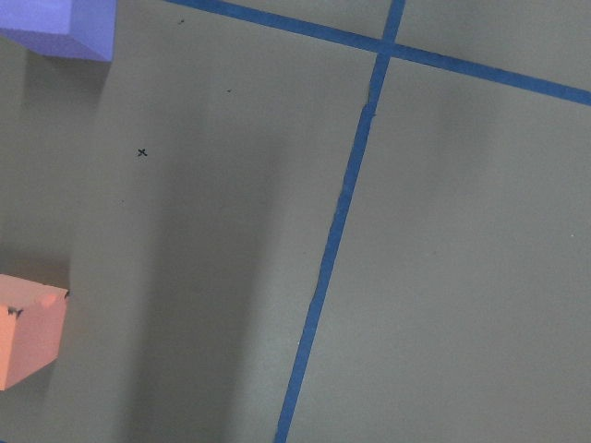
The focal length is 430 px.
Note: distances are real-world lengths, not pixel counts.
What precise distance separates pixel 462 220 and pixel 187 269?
22.2cm

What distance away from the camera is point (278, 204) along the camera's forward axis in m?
0.34

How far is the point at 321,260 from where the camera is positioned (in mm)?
341

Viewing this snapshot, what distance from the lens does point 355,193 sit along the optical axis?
1.104 ft

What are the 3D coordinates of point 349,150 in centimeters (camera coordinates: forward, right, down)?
(33.4, 4.1, -5.4)

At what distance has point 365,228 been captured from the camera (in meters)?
0.34

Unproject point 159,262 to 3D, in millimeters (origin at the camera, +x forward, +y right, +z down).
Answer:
(346, -111, 34)

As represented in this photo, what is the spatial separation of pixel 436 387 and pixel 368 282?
0.10 m

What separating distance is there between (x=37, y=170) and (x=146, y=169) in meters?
0.09

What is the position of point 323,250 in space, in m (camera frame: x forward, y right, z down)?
(0.340, 0.022, 0.024)

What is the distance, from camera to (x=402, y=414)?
347 mm

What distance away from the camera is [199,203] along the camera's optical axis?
34.1 centimetres

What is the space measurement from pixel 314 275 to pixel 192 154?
5.38 inches

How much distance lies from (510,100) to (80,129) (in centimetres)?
33.7

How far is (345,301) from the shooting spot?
342 mm

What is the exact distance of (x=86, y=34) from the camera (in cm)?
29.9

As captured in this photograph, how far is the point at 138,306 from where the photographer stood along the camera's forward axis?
1.144 ft

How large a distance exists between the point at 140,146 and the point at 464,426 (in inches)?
13.60
